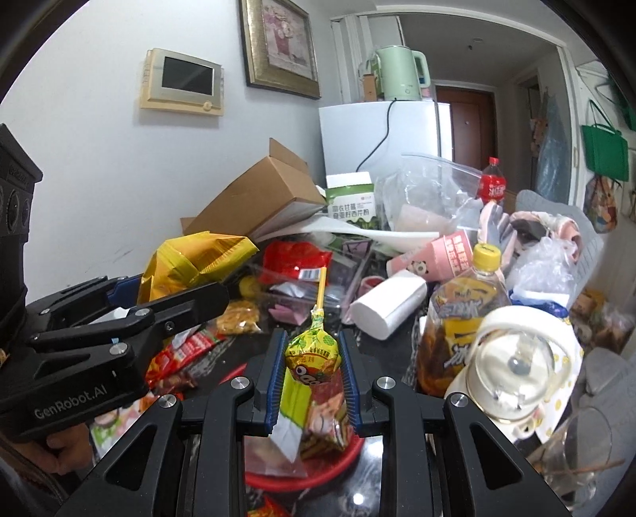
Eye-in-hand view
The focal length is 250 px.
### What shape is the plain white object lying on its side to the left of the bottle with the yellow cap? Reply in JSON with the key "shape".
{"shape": "cylinder"}

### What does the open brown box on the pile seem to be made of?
It seems to be made of cardboard.

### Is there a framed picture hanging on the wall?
Yes, a framed picture hangs on the wall near the top of the photo.

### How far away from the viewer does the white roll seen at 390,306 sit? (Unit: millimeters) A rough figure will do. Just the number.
362

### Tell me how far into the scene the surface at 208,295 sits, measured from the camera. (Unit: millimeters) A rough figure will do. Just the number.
112

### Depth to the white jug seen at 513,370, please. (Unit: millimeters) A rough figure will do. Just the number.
121

